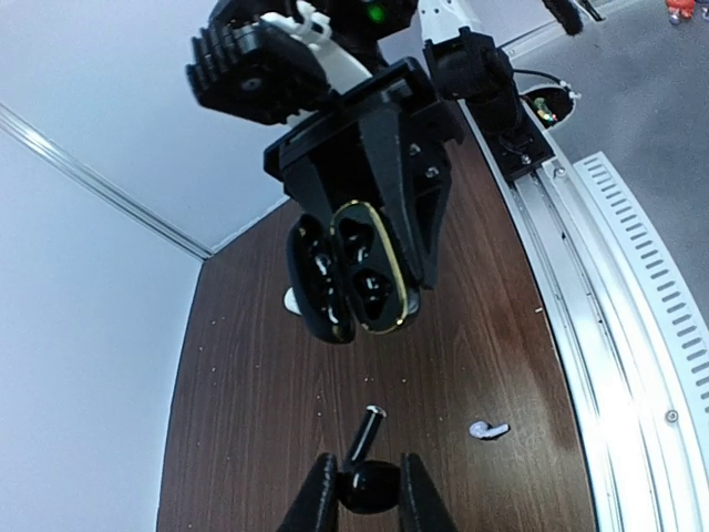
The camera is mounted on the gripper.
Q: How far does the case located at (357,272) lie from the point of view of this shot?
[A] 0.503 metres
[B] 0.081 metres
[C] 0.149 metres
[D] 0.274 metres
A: C
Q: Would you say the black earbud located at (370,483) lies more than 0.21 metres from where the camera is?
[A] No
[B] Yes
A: A
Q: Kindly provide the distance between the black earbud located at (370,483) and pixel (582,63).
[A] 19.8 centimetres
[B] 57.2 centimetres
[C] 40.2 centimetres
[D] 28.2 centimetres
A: B
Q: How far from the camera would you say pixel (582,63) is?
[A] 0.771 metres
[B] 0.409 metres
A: B
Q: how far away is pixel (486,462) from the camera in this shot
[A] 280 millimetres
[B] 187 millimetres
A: A
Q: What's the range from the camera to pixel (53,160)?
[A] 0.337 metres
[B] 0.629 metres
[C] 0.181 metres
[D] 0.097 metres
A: B
